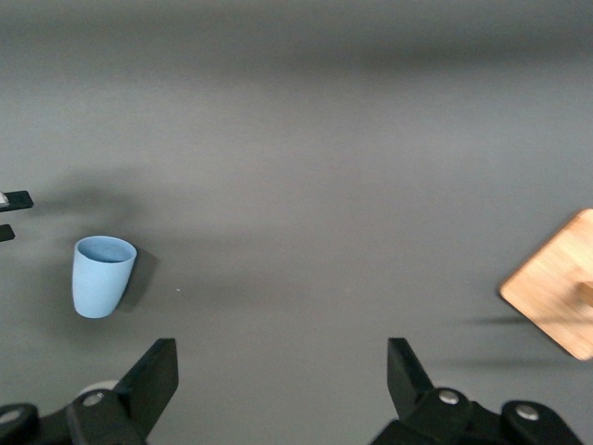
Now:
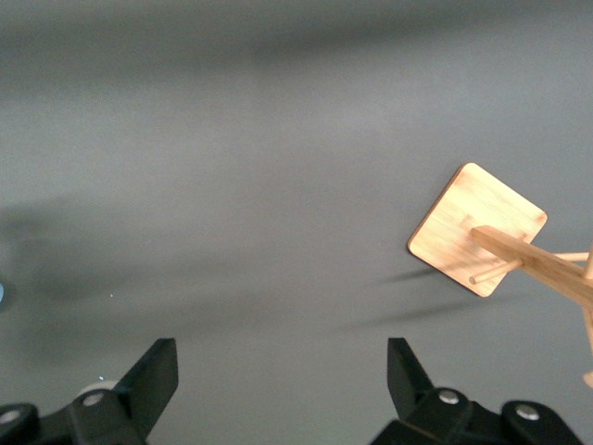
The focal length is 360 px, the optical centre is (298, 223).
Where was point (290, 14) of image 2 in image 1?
[413, 21]
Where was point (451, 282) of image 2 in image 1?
[543, 336]
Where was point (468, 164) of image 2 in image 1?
[589, 210]
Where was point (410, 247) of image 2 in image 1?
[502, 291]
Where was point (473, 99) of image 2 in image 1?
out of view
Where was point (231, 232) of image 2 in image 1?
[309, 245]
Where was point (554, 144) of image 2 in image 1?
out of view
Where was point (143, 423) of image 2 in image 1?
on the gripper
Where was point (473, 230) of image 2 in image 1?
[580, 284]
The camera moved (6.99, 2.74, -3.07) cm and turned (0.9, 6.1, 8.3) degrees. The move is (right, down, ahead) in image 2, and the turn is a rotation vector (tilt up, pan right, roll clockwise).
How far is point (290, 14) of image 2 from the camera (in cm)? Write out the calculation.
In image 1: (413, 21)
Lens distortion: small
Without the rotation = (413, 21) rotated by (-0.9, -6.1, -8.3) degrees = (343, 22)
Parallax in x = 343 - 290 = 53 px
Pixels from centre = 343 - 298 = 45 px
Depth = (focal length * move right - pixels from centre * move ahead) / parallax = (360 * 6.99 - 45 * (-3.07)) / 53 = (2516.4 - (-138.15)) / 53 = 2654.55 / 53 = 50.1 cm
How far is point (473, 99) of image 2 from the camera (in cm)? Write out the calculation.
In image 1: out of view, so can't triangulate
Estimated depth ≈ 51.9 cm
